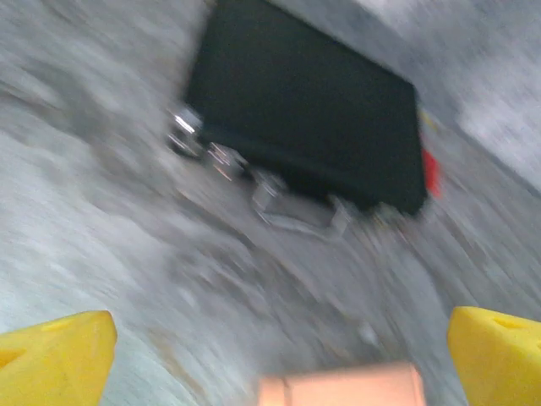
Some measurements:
Query: How far is the surface at <202, 179> to the surface at <480, 63>? Reply in plain English.
Result: Measured in 3D, the distance from the surface at <202, 179> to the surface at <480, 63> is 0.484 m.
Query: How far does the camera sit from the surface at <514, 344>? Reply in plain English.
Result: The camera's distance to the surface at <514, 344> comes out to 0.068 m.
Query: What is the depth value of the surface at <172, 227>? Reply in plain English.
Result: By my estimate, the surface at <172, 227> is 0.296 m from the camera.
Query: Tell me how far into the scene the surface at <480, 63> sits, measured from the camera. Reply in plain English.
Result: Measured from the camera, the surface at <480, 63> is 0.519 m away.
Query: Which is the far one, the surface at <44, 271> or the surface at <202, 179>? Reply in plain English.
Result: As for the surface at <44, 271> and the surface at <202, 179>, the farther away is the surface at <202, 179>.
Query: Does the surface at <319, 103> fall at a range of less than 0.59 m from the camera? (yes/no)
Result: Yes
Query: From this vantage point, how far off is the surface at <46, 69>? Reply in plain English.
Result: From where the picture was taken, the surface at <46, 69> is about 0.290 m away.
